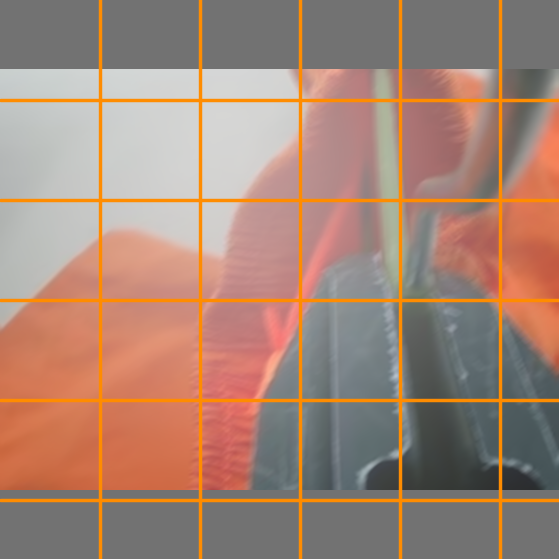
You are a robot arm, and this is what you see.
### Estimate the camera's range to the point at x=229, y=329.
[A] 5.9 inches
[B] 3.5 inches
A

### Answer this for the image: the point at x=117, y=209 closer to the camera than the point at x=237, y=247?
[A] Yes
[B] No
B

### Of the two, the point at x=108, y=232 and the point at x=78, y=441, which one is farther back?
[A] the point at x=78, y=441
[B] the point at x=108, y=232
B

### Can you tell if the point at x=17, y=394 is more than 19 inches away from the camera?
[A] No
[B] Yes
A

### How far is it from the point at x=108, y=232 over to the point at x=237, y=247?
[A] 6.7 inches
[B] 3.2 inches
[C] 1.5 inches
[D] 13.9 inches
A

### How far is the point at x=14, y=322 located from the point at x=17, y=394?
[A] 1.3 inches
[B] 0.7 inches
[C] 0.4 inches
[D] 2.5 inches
A

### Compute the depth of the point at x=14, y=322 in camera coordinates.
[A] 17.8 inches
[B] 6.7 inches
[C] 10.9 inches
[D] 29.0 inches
C

